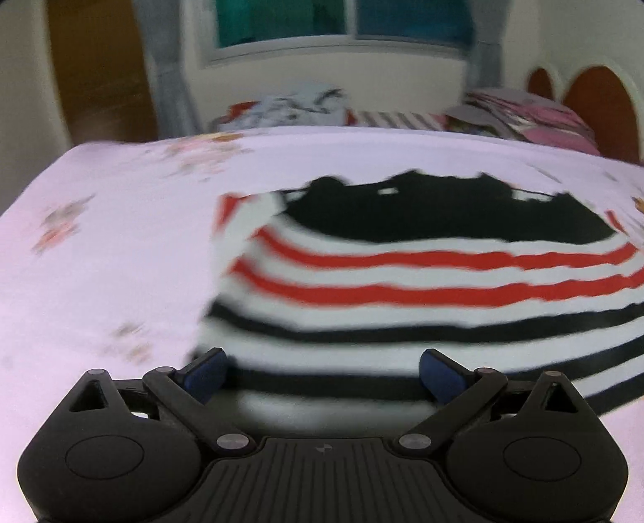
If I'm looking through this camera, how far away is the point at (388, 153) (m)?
0.410

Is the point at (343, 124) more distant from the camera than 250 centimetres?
No

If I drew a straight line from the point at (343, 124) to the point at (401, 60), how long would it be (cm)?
73.3

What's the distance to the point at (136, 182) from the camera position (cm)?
38.4

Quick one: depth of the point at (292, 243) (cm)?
25.8

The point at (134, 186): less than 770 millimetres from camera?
Yes

